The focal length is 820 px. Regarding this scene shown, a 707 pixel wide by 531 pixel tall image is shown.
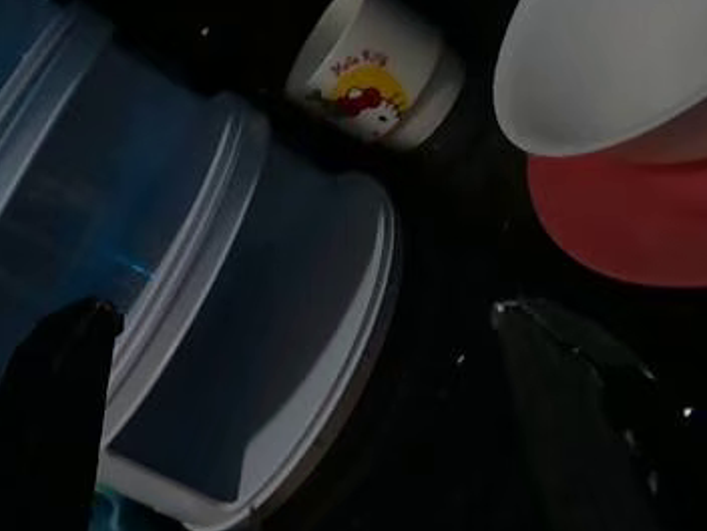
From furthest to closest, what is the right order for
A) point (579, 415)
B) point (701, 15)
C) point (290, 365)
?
point (290, 365) > point (701, 15) > point (579, 415)

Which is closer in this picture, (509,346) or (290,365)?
(509,346)

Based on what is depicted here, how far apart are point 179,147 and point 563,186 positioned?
18.5 centimetres

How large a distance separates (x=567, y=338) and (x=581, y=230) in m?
0.195

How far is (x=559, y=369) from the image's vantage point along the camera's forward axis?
0.309ft

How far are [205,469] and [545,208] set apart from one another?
21.7 cm

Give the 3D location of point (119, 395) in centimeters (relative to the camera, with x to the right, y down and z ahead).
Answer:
(-10.8, 6.0, 37.6)

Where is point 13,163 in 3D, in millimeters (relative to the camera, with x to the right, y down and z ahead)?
(-150, -44, 343)

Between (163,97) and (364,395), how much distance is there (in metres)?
0.174

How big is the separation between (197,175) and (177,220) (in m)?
0.024

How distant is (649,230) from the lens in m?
0.258

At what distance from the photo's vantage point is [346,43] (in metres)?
0.456

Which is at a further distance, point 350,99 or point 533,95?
point 350,99

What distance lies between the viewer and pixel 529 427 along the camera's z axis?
10.3 centimetres

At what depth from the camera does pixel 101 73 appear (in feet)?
1.213

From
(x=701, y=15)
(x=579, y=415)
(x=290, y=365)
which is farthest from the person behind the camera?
(x=290, y=365)

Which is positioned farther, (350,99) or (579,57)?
(350,99)

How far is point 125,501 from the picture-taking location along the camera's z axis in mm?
451

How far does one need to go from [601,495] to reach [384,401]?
303 millimetres

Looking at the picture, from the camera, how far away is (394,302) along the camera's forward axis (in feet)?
1.360

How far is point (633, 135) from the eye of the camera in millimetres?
239

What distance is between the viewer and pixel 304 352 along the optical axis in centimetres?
41.6

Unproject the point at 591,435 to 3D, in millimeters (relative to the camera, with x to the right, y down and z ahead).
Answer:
(23, 17, 87)
